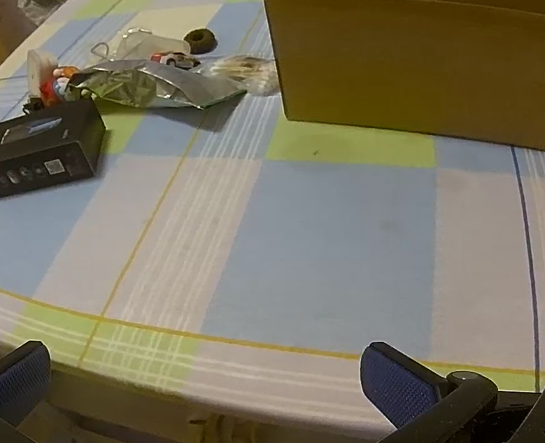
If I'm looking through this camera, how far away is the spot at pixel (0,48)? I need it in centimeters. Depth: 112.6 centimeters.
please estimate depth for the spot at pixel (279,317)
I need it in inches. About 11.5 inches from the camera.
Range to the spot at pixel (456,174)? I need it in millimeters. 356 millimeters.
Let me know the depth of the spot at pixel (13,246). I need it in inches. Looks like 14.4 inches.
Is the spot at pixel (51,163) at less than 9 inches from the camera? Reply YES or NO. NO
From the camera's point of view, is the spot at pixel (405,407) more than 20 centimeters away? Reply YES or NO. NO
